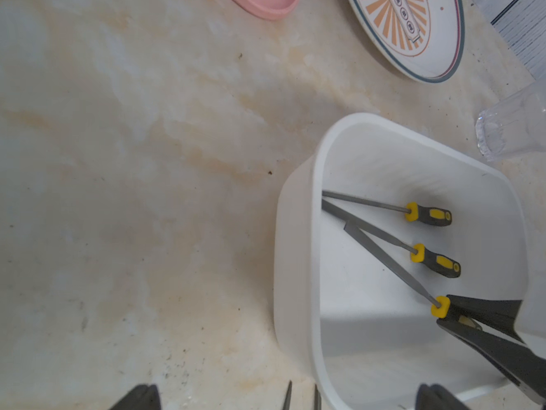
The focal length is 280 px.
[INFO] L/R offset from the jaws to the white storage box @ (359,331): 2.7 inches to the right.
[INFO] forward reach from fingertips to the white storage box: 4.1 inches.
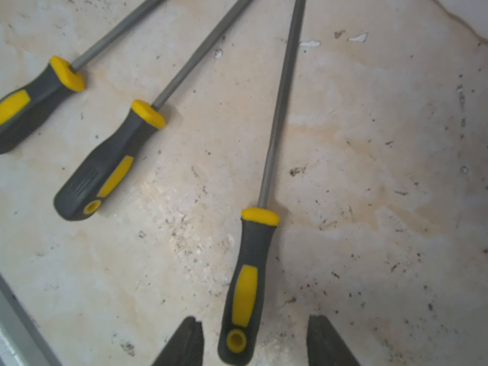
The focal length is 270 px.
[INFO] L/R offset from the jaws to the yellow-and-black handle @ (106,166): 2.6 inches to the left.
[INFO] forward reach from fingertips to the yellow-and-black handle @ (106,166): 1.6 inches.
